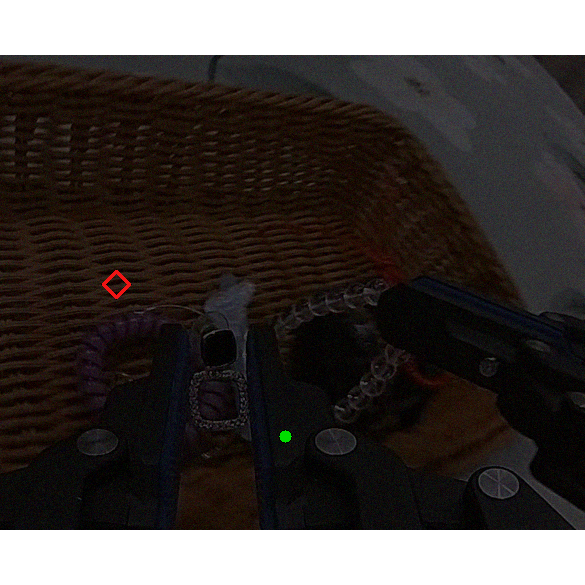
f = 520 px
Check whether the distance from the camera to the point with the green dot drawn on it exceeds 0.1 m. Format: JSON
{"result": false}
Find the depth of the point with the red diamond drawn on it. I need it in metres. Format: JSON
{"result_m": 0.201}
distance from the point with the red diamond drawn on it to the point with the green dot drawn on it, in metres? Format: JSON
{"result_m": 0.136}
